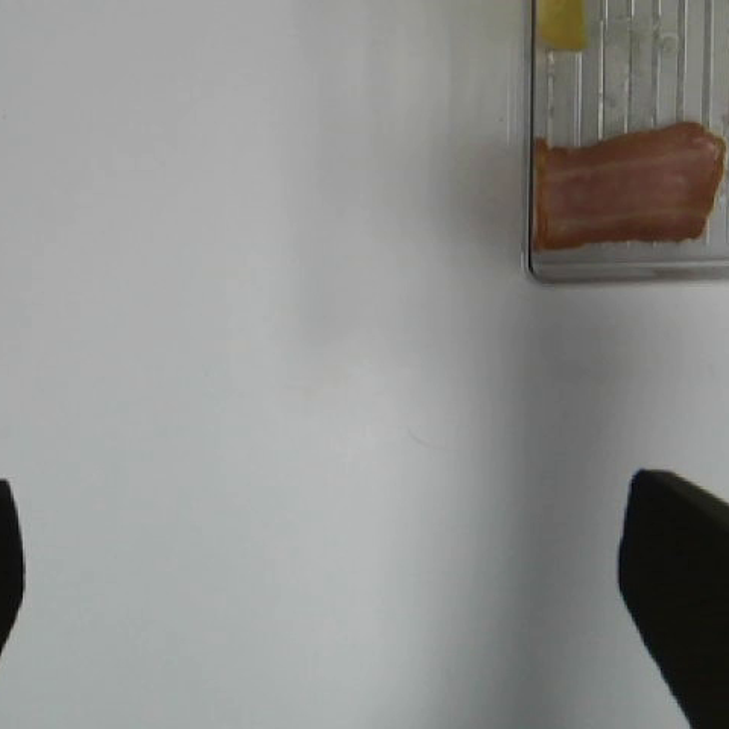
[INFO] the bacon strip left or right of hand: right
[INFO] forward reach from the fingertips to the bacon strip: 22.0cm
